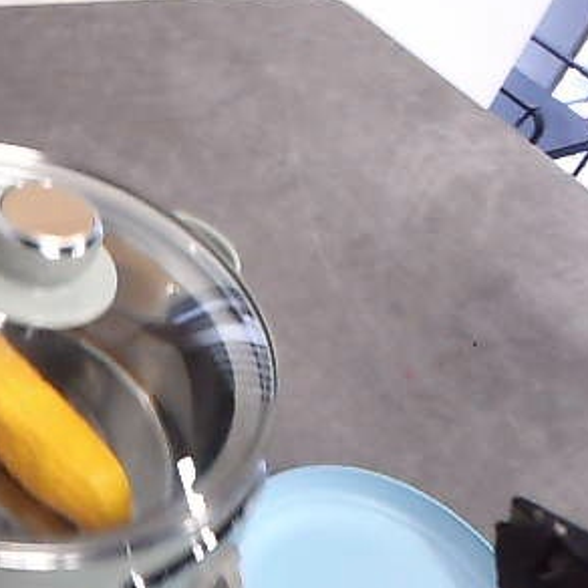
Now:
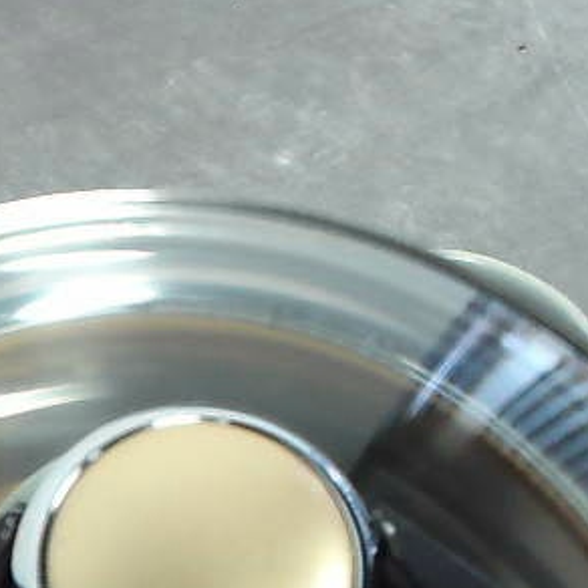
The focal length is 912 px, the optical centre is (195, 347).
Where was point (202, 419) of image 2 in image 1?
[55, 174]
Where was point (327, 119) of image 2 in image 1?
[149, 177]
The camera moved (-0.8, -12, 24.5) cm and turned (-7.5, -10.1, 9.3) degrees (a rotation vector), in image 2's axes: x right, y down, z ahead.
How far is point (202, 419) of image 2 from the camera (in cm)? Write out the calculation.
In image 1: (55, 174)
Lens distortion: small
With the camera's turn undone = (55, 174) rotated by (7.5, 10.1, -9.3) degrees = (178, 63)
Parallax in y = 63 - 419 = -356 px
Pixels from centre = 63 - 347 = -284 px
Depth = (focal length * move down - pixels from centre * move ahead) / parallax = (912 * (-12) - (-284) * 24.5) / (-356) = (-10944 - (-6958)) / (-356) = -3986 / (-356) = 11.2 cm
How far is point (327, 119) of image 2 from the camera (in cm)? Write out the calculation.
In image 1: (149, 177)
Lens distortion: small
With the camera's turn undone = (149, 177) rotated by (7.5, 10.1, -9.3) degrees = (273, 46)
Parallax in y = 46 - 119 = -73 px
Pixels from centre = 46 - 347 = -301 px
Depth = (focal length * move down - pixels from centre * move ahead) / parallax = (912 * (-12) - (-301) * 24.5) / (-73) = (-10944 - (-7374.5)) / (-73) = -3569.5 / (-73) = 48.9 cm
